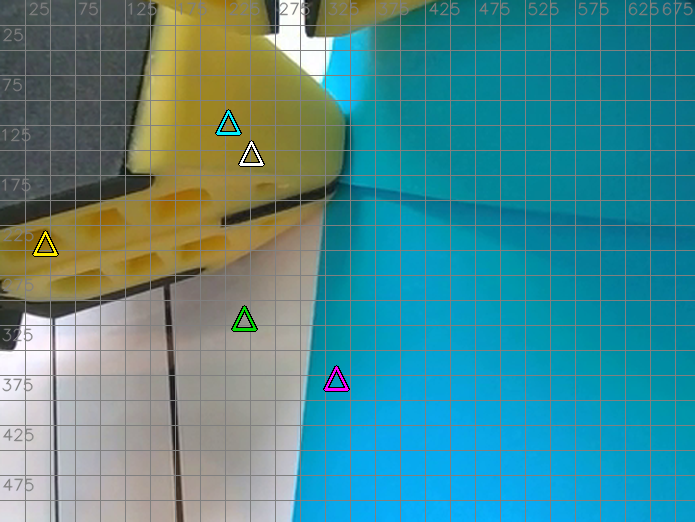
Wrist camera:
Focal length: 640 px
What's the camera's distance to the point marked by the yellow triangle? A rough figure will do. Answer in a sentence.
In camera coordinates, the point marked by the yellow triangle has a depth of 10 cm.
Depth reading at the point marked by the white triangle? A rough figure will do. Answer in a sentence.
The point marked by the white triangle has a depth from the camera of 10 cm.
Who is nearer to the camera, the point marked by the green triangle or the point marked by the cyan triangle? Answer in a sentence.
Comparing the point marked by the green triangle and the point marked by the cyan triangle, the smaller distance from the camera belongs to the point marked by the cyan triangle.
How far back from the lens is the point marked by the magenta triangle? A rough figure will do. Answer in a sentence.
Judging by eye, the point marked by the magenta triangle is 12 cm from the camera.
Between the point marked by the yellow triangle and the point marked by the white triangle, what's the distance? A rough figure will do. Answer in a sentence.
The point marked by the white triangle lies at a distance from the point marked by the yellow triangle of about 4 cm.
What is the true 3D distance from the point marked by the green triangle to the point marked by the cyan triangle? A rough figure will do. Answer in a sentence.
As the crow flies, the point marked by the green triangle to the point marked by the cyan triangle is 6 cm.
